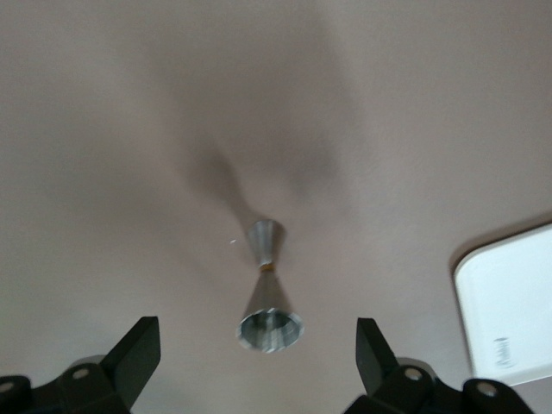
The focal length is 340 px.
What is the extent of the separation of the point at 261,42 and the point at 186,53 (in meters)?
0.055

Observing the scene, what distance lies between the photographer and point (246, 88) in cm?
25.5

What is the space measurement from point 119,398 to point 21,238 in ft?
1.040

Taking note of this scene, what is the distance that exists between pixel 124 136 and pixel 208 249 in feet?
0.441

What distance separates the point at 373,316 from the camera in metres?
0.417

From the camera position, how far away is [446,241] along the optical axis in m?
0.353

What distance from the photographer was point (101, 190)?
298mm

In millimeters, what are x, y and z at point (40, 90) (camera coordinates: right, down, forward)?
(-178, -90, 248)

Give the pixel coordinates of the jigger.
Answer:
(267,293)

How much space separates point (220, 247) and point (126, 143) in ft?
0.434

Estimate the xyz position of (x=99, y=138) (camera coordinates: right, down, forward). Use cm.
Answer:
(-14.7, -5.9, 27.2)

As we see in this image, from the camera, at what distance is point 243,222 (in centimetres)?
32.7

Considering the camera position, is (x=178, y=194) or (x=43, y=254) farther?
(x=43, y=254)

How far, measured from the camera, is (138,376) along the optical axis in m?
0.129

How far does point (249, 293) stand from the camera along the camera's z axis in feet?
1.254

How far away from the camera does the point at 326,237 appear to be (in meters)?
0.342

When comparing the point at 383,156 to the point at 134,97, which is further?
the point at 383,156

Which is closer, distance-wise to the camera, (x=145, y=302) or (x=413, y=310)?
(x=145, y=302)
